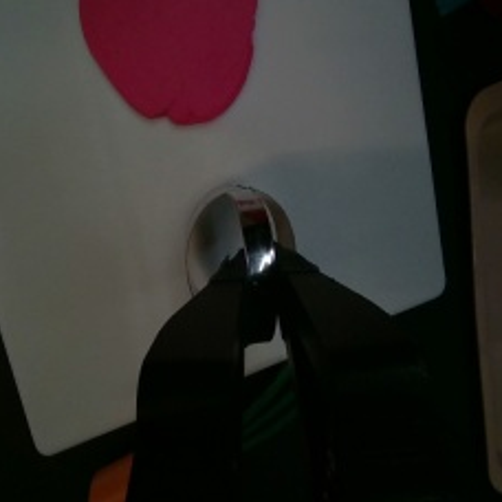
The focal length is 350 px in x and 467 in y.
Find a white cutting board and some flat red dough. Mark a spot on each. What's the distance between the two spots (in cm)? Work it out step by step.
White cutting board: pixel (93, 276), depth ≈ 19.8 cm
Flat red dough: pixel (170, 29), depth ≈ 19.3 cm
Offset across the image ≈ 11.4 cm
Depth offset = 19.8 - 19.3 = 0.5 cm
Straight-line distance = √(offset across the image² + depth offset²) = √(11.4² + 0.5²) = 11.4 cm
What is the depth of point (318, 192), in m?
0.21
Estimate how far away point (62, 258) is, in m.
0.20
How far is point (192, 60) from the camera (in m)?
0.20
